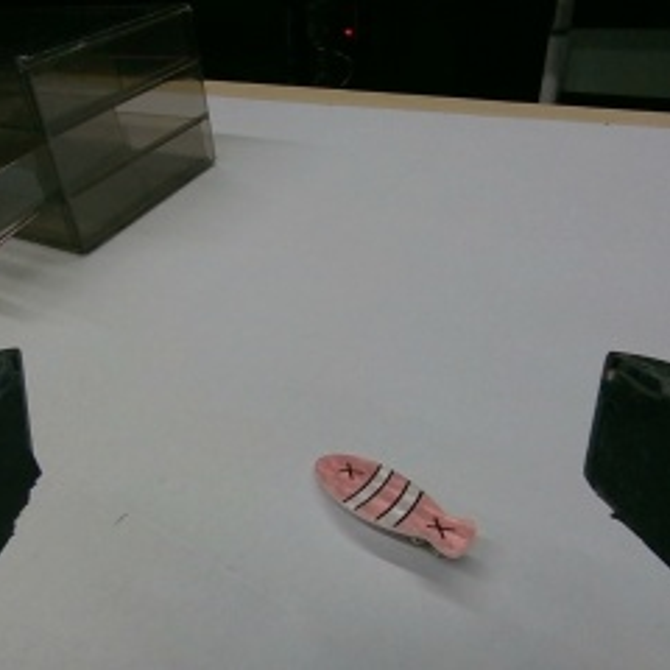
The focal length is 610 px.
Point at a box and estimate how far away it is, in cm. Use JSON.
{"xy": [18, 124], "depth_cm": 30.2}
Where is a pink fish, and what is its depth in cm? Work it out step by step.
Pixel: (364, 484)
Edges: (315, 464), (470, 541)
Span in pixels = sqrt((470 - 315)^2 + (541 - 464)^2) = 173 px
True span: about 5.4 cm
Depth = focal length * true span / span in pixels = 610 * 5.4 / 173 = 19.0 cm
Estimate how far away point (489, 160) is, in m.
0.37
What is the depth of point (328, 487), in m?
0.19
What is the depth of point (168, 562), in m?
0.18
